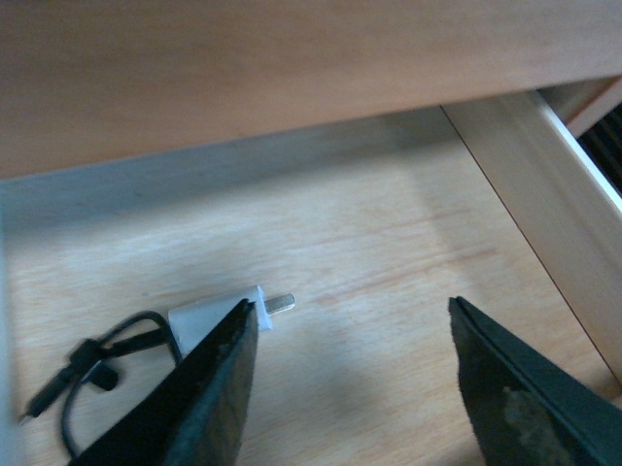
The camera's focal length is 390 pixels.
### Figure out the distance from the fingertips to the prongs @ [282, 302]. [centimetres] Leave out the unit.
15.2

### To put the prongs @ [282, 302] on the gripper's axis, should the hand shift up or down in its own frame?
down

